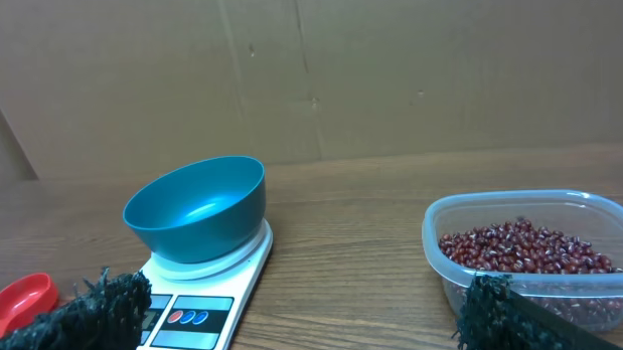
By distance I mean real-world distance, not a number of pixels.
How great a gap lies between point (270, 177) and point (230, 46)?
0.840 ft

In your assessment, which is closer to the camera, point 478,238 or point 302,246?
point 478,238

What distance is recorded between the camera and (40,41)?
69.8 cm

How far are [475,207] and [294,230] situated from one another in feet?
0.77

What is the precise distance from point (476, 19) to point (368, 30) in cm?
16.4

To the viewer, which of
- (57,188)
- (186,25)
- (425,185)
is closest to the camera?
(425,185)

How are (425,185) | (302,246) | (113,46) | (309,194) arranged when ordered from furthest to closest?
(113,46) > (309,194) > (425,185) > (302,246)

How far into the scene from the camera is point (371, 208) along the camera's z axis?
47.1cm

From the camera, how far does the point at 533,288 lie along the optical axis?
223mm

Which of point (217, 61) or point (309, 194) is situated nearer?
point (309, 194)

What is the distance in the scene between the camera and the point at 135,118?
0.73m

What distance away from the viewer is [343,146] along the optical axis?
0.64 metres

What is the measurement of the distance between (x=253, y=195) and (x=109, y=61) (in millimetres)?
555

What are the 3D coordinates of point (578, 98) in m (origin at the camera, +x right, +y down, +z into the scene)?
(0.420, -0.121, 0.511)

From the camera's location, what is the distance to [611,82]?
0.49 metres

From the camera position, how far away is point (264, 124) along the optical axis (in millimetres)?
659

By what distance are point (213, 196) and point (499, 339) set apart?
430 millimetres

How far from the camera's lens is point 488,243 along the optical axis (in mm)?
299

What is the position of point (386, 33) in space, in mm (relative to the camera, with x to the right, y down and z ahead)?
(124, -233, 536)

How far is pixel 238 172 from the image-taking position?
17.87 inches

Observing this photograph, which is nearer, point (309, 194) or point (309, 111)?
point (309, 194)

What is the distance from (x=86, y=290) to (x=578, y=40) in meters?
0.77

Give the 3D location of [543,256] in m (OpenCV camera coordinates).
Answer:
(0.192, 0.068, 0.270)
